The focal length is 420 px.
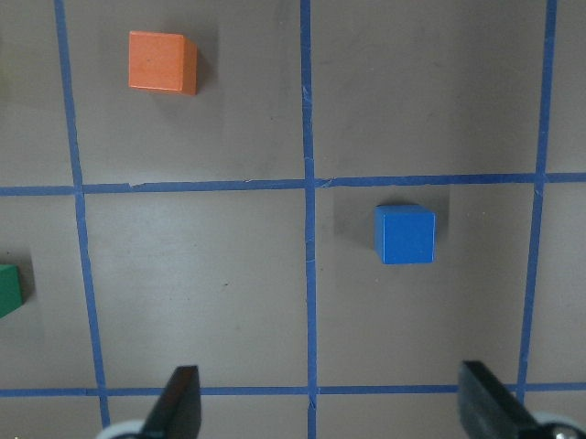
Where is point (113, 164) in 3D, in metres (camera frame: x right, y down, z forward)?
(-0.194, -0.055, 0.444)

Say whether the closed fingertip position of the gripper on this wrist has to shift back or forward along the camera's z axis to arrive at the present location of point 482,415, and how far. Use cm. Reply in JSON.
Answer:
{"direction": "back", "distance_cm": 3.3}

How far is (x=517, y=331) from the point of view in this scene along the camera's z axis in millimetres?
471

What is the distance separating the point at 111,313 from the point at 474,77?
462 millimetres

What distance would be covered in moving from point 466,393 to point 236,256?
34.6 cm

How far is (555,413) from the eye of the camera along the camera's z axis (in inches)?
19.21

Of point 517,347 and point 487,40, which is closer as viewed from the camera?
point 487,40

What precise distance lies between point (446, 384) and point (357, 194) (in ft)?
0.802

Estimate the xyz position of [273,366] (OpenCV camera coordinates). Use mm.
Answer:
(-29, 172, 485)

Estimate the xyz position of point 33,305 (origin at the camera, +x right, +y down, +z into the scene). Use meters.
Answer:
(-0.299, 0.100, 0.475)

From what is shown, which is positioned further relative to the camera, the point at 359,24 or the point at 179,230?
the point at 179,230

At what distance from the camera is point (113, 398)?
496mm

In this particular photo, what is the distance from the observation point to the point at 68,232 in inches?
18.07

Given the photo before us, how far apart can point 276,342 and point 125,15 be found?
0.377 metres

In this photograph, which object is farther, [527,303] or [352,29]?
[527,303]

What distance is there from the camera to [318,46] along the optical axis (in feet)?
1.375

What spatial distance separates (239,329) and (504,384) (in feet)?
1.018

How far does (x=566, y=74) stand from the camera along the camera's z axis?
0.419m

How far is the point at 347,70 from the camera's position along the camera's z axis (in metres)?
0.423

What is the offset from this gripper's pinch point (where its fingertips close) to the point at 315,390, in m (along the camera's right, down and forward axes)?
(0.009, 0.141, 0.329)

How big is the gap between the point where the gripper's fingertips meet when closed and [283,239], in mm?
301

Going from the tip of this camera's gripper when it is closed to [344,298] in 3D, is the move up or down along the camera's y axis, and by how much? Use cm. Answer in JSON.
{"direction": "down", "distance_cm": 3.1}

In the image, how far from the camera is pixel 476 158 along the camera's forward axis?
43.7 cm

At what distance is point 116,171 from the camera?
17.53 inches

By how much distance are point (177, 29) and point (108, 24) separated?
6.9 centimetres
